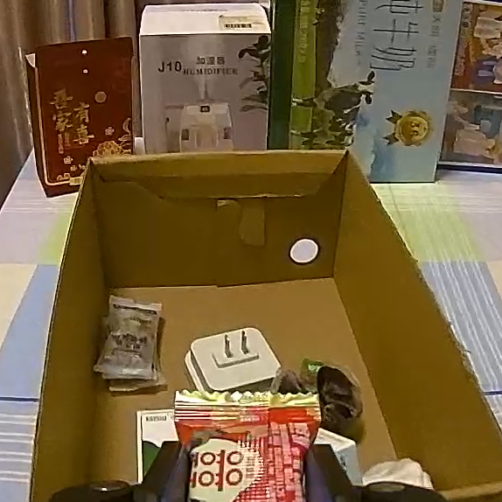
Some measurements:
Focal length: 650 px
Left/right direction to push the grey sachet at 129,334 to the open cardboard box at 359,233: right.
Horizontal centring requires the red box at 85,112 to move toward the right.
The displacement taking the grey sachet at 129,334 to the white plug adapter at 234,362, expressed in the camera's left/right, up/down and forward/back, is 8 cm right, 2 cm down and 3 cm back.
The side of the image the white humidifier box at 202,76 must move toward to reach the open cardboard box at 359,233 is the right.
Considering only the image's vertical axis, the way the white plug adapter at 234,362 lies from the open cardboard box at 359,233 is down.
